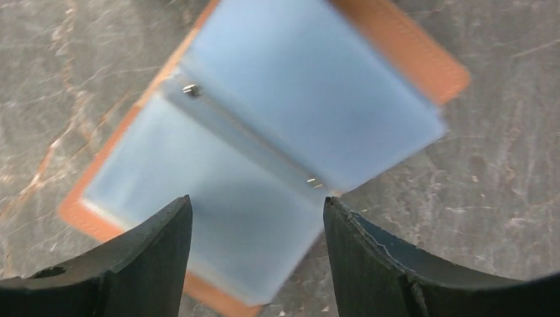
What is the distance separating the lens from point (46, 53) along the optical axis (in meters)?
0.147

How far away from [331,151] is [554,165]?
0.502 feet

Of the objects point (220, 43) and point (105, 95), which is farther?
point (105, 95)

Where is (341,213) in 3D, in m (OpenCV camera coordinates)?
(0.020, 0.019, 0.122)

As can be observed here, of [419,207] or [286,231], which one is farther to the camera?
[419,207]

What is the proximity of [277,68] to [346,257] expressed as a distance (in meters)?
0.071

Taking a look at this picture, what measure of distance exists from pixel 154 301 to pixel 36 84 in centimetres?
11.2

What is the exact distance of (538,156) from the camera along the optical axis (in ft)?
0.699

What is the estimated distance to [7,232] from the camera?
15.2cm

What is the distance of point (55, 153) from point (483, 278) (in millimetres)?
162

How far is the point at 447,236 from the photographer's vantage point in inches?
8.12

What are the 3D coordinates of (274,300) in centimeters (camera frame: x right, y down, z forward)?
(-0.3, 7.4, 18.7)

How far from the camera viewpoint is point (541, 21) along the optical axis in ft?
0.659

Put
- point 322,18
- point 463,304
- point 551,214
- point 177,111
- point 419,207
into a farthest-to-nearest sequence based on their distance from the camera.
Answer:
point 551,214 → point 419,207 → point 177,111 → point 322,18 → point 463,304

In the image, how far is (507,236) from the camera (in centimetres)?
21.6

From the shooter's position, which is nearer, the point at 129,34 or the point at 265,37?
the point at 265,37

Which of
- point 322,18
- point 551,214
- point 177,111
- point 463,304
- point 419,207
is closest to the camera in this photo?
point 463,304

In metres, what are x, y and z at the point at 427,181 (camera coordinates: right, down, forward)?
(0.079, 0.012, 0.198)

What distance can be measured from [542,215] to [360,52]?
0.172 m

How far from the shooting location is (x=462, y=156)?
0.660ft

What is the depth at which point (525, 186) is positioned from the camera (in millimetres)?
214

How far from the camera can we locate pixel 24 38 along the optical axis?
0.144 meters
